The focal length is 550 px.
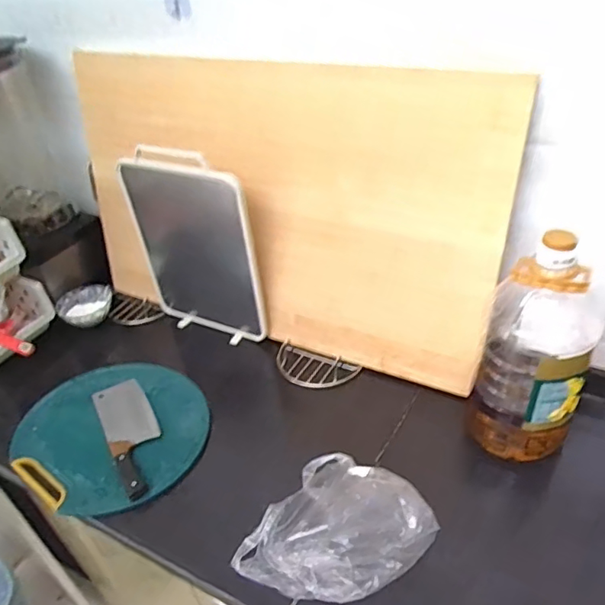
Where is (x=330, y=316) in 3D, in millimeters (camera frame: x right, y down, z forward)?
(52, 28, 1017)

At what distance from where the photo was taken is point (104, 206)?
4.249 feet

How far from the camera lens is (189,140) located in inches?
43.24

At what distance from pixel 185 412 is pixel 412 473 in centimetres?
41.8

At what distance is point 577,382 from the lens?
743 millimetres

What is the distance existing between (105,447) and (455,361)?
611 millimetres

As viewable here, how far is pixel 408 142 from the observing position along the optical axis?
2.800ft

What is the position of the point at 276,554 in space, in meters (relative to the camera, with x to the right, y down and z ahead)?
(-0.035, 0.338, 0.704)

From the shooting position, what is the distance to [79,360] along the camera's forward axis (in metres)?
1.284

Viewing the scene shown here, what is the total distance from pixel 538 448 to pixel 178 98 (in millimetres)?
871

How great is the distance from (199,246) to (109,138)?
0.287m

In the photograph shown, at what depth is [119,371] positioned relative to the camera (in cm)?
113.3

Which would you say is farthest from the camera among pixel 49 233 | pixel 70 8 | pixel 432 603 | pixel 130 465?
pixel 49 233

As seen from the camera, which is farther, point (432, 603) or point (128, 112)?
point (128, 112)

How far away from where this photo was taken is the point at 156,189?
47.53 inches

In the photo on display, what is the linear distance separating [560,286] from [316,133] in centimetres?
45.5

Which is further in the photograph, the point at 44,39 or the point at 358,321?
the point at 44,39

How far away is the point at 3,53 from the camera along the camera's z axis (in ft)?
3.692

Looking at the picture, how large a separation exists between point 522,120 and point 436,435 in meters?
0.494

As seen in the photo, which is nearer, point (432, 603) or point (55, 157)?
point (432, 603)

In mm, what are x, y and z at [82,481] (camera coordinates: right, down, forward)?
(-363, 296, 882)

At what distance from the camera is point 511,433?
2.704ft

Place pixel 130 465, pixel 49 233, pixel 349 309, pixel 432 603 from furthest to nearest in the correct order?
pixel 49 233 > pixel 349 309 > pixel 130 465 > pixel 432 603
